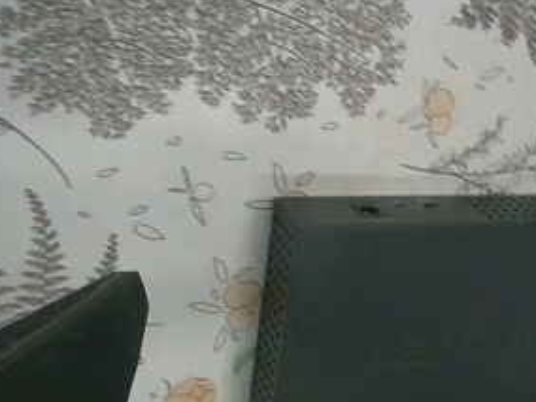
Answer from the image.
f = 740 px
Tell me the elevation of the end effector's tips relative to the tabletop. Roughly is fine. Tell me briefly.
The drop is 4 inches.
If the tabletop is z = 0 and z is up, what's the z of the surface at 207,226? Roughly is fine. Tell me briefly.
Its height is 0 inches.
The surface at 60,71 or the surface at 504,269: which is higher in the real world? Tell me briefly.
The surface at 504,269 is higher.
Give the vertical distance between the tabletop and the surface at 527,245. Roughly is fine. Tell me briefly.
It's 1 inch up.
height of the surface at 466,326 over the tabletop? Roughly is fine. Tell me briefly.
Its height is 1 inch.
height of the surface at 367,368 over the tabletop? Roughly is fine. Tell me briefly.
It's 1 inch up.
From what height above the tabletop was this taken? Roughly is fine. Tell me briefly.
It's 8 inches up.
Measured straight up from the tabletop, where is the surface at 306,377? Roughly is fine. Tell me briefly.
It's 1 inch up.
